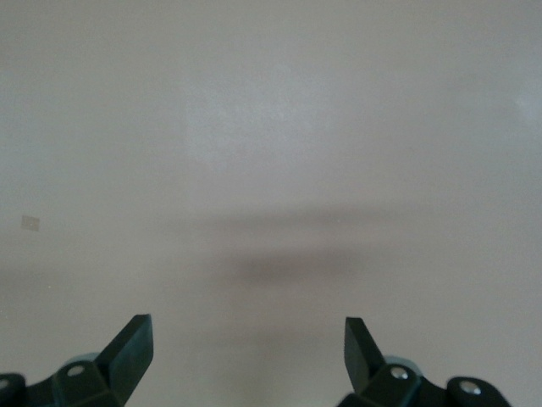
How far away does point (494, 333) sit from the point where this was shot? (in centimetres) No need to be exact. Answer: about 58 centimetres
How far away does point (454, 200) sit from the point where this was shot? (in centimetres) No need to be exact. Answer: about 55 centimetres
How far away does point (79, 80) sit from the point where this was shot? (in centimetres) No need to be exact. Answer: about 52 centimetres
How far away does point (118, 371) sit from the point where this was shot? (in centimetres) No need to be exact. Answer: about 12 centimetres
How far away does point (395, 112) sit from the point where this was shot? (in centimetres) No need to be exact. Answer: about 53 centimetres
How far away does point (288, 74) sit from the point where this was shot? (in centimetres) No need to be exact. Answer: about 52 centimetres
